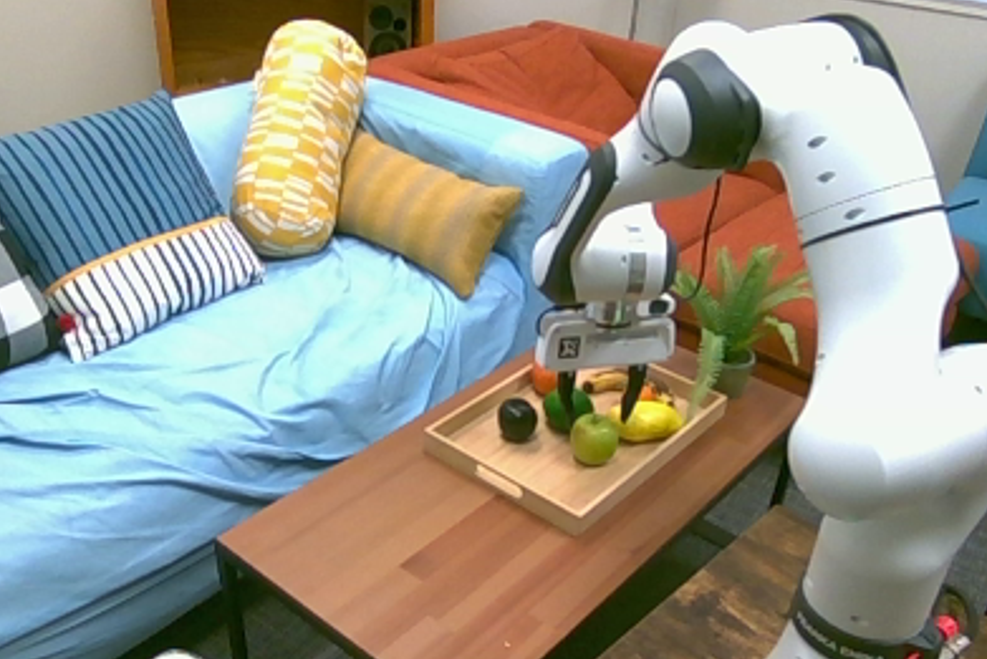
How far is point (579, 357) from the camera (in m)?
1.402
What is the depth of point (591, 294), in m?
1.248
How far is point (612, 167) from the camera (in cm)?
108.5
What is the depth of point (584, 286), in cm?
123.7
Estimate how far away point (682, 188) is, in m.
1.070
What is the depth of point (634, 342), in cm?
141.2
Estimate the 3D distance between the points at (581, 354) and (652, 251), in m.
0.213
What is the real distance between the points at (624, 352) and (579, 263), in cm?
24.3
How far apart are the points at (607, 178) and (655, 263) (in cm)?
17.9
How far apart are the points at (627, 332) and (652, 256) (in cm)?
19.0
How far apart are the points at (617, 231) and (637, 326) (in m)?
0.201
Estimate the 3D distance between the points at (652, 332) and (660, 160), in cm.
40.2
